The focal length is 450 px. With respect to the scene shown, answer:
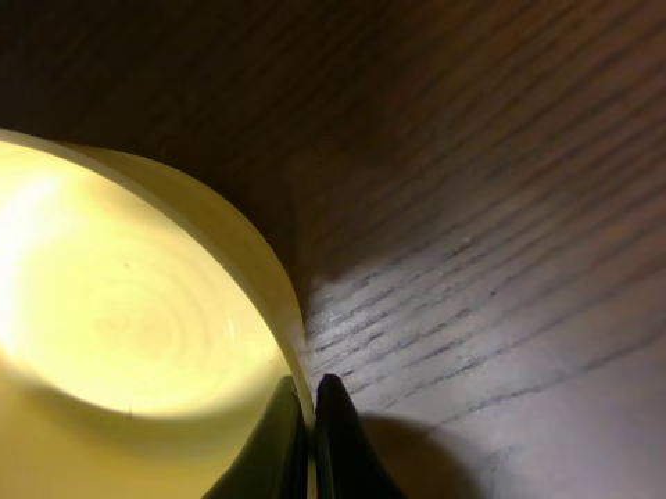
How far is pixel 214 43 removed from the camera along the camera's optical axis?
3.83 inches

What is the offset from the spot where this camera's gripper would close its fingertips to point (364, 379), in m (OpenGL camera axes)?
(0.015, -0.002, -0.034)

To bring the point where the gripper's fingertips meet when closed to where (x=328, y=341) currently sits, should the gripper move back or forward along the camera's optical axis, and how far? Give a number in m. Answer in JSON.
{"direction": "forward", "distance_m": 0.030}

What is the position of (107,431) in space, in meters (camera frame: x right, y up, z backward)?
(-0.068, -0.055, -0.132)

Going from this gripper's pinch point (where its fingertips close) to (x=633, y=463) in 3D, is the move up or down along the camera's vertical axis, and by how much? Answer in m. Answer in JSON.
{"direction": "down", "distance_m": 0.027}

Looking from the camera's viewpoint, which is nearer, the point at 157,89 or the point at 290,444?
the point at 290,444

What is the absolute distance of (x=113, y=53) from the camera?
9.9 centimetres

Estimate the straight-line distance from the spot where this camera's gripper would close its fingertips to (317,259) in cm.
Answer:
3.8

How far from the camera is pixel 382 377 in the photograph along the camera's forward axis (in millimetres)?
128

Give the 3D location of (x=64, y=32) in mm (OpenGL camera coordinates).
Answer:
(-61, 49, -98)

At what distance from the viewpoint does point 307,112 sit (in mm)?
102

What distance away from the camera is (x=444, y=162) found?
0.343 feet

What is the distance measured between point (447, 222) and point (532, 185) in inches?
0.80

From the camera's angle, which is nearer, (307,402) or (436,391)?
(307,402)

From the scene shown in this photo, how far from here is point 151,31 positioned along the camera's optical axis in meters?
0.097

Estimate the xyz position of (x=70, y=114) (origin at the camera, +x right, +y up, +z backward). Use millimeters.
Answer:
(-64, 33, -105)

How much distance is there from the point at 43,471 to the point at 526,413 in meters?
0.137

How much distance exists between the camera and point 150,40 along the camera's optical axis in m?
0.098

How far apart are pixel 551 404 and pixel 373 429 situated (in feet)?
0.164

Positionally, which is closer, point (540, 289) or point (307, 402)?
point (307, 402)

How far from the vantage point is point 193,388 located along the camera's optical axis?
0.428 ft

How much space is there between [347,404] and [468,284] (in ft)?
0.167

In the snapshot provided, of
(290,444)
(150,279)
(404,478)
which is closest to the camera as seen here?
(290,444)

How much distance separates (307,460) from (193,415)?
0.215 feet

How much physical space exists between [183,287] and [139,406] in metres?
0.044

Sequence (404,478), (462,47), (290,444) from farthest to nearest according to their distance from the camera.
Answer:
(404,478) → (462,47) → (290,444)

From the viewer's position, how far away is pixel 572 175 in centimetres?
10.4
